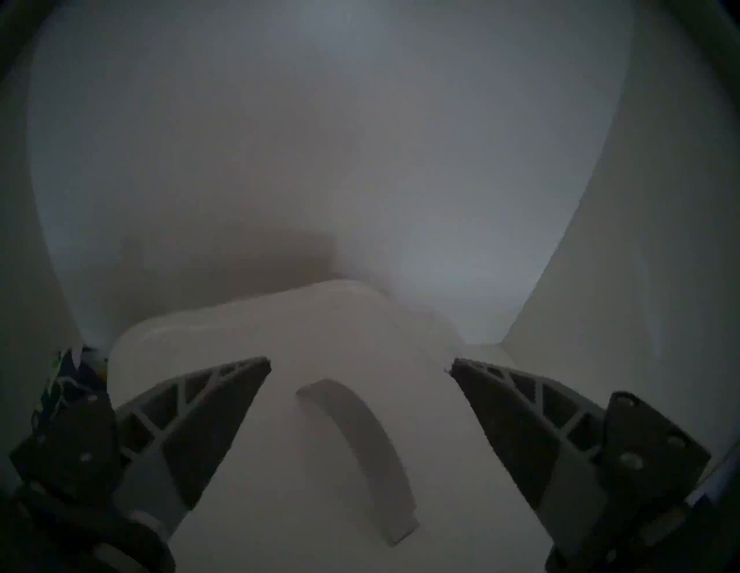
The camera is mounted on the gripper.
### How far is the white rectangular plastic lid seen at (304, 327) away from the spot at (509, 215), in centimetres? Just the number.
43.0

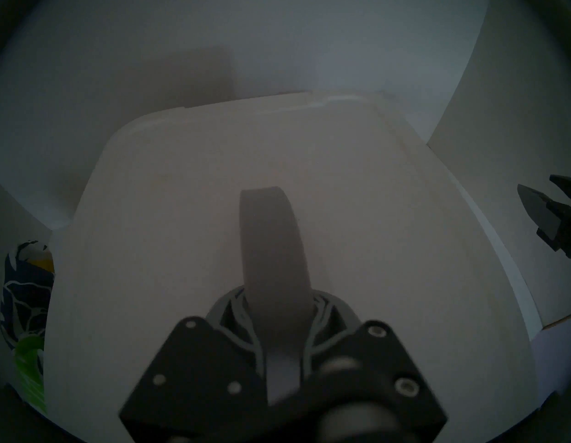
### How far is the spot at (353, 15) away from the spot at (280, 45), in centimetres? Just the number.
11.5

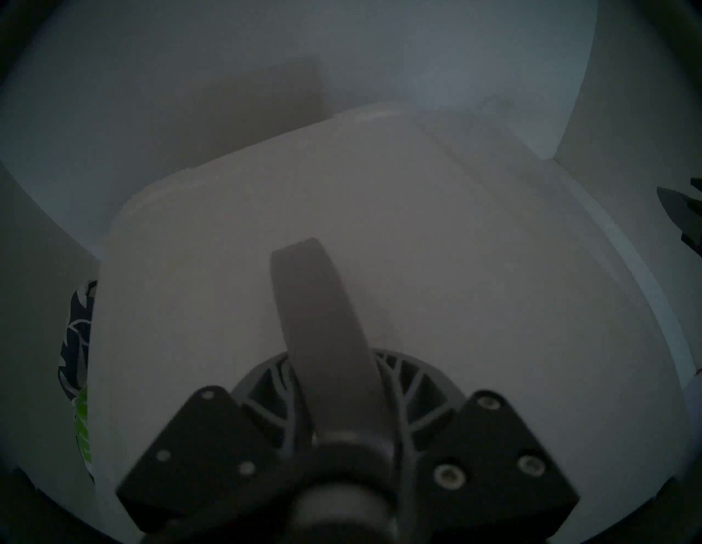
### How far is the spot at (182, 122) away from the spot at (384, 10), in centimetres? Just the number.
28.5

